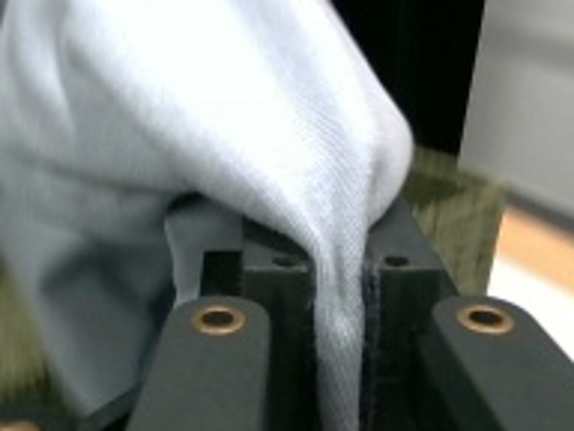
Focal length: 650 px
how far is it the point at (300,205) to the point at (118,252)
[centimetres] 6.8 cm
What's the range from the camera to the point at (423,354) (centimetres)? 7.9 cm
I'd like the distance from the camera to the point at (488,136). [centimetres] 176.4 cm
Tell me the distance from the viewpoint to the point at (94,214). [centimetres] 13.0 cm
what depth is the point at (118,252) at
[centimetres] 14.6 cm
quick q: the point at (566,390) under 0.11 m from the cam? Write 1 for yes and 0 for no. 1
